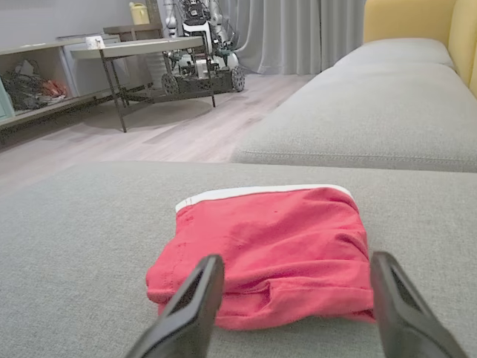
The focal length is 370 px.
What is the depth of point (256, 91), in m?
3.085
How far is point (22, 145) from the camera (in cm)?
213.9
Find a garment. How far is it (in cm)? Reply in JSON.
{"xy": [285, 231], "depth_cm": 29.9}
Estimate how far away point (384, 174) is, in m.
0.479
